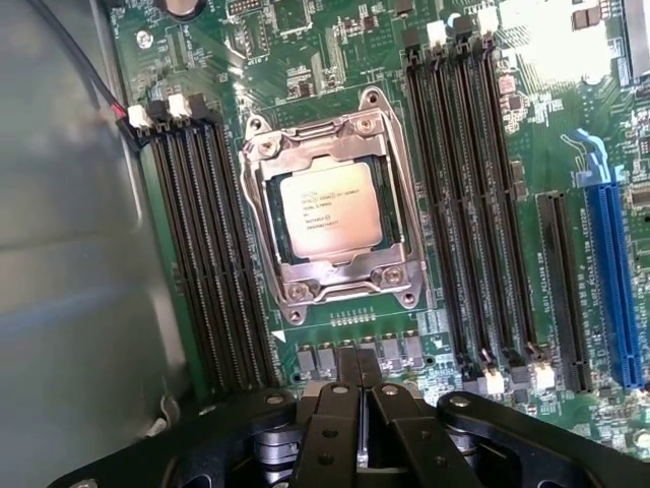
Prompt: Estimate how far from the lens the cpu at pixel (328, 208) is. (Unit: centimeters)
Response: About 18.2cm from the camera.

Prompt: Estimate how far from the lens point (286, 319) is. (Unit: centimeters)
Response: About 19.8cm from the camera.

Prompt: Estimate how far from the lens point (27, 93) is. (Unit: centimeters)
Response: About 14.3cm from the camera.

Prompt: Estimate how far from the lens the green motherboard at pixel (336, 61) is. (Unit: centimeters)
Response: About 18.2cm from the camera.

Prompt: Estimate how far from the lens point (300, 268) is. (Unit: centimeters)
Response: About 18.8cm from the camera.

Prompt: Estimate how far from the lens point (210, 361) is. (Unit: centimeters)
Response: About 20.5cm from the camera.

